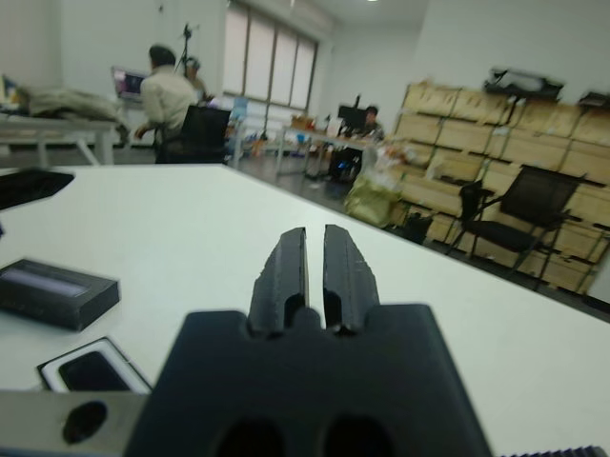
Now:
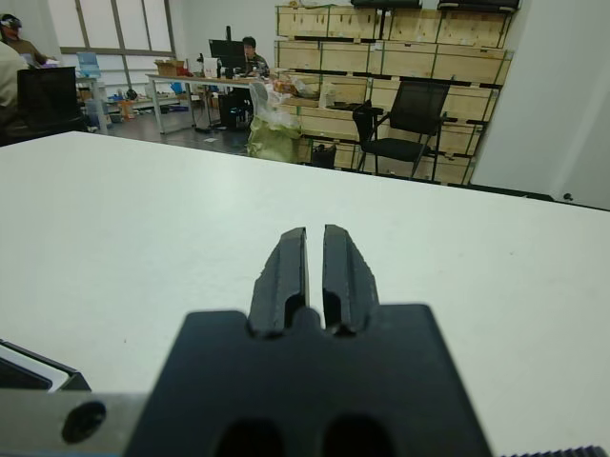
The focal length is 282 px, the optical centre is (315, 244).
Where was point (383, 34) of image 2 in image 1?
[510, 121]
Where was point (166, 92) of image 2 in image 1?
[290, 141]
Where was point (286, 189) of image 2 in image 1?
[385, 264]
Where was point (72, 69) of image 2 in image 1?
[228, 112]
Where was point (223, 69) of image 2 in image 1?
[344, 129]
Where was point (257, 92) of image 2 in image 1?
[369, 155]
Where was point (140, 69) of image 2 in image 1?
[277, 118]
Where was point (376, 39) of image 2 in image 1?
[502, 125]
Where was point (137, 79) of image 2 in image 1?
[272, 126]
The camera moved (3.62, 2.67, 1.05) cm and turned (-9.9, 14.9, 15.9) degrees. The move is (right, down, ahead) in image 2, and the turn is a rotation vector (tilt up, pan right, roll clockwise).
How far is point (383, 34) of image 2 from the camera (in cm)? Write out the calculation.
Match in image 1: (510, 121)
Lens distortion: small
Without the rotation = (510, 121) rotated by (9.9, -14.9, -15.9) degrees = (386, 38)
Parallax in y = 38 - 34 = 4 px, too small to triangulate
Depth by eye ~ 241.2 cm
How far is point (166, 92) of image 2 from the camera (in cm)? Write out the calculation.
Match in image 1: (290, 141)
Lens distortion: small
Without the rotation = (290, 141) rotated by (9.9, -14.9, -15.9) degrees = (167, 95)
Parallax in y = 95 - 92 = 3 px, too small to triangulate
Depth by eye ~ 440.5 cm
